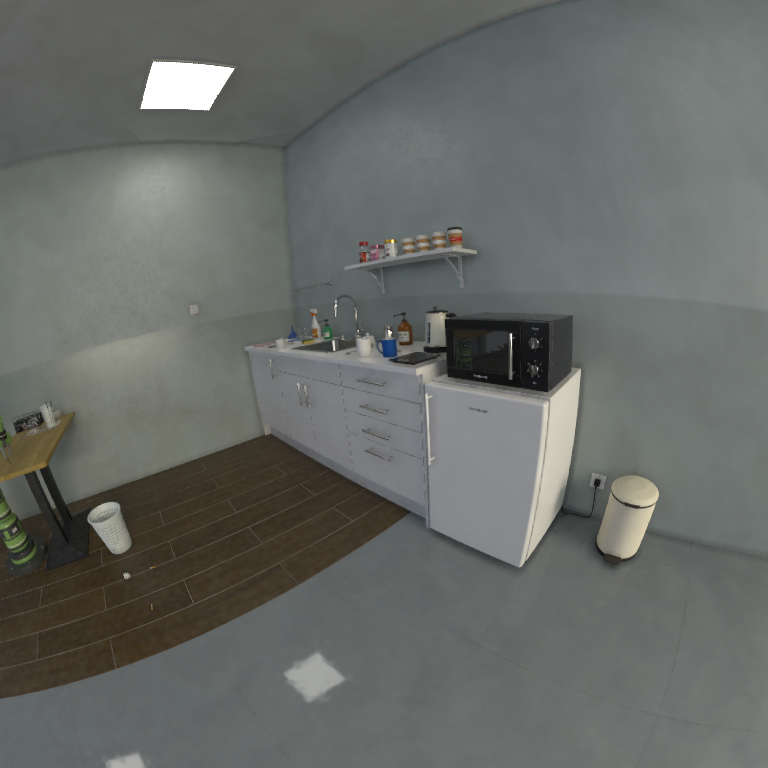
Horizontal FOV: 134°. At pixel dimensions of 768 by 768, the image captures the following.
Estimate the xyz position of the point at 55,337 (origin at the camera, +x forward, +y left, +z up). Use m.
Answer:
(1.646, 2.603, 0.368)

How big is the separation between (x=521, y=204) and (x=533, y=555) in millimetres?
1773

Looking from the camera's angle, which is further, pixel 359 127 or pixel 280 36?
pixel 359 127

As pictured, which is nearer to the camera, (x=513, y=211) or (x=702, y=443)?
(x=702, y=443)

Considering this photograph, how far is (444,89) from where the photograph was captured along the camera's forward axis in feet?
4.715

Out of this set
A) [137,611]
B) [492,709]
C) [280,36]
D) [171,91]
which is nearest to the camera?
[492,709]

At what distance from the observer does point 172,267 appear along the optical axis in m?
2.295

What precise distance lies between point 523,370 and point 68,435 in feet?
10.580

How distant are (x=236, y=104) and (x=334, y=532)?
3.182 metres

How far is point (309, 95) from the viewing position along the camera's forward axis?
1.852m

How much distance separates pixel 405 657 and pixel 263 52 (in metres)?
3.252

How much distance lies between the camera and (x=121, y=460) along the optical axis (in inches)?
84.95

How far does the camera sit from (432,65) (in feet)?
4.621

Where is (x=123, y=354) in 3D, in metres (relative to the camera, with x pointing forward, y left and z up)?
(2.110, 2.155, 0.244)

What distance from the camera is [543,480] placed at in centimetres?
117.9

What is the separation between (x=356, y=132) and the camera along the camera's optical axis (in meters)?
2.033

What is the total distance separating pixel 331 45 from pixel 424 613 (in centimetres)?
316.3

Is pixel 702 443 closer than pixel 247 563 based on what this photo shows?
Yes

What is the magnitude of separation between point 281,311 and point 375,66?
2400 millimetres

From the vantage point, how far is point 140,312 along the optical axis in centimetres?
216.6

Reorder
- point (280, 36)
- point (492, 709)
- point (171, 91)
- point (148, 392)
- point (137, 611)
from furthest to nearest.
point (148, 392), point (171, 91), point (280, 36), point (137, 611), point (492, 709)

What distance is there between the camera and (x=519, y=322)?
1.102 metres

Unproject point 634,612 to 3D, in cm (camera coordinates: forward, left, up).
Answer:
(84.6, -104.9, -95.7)
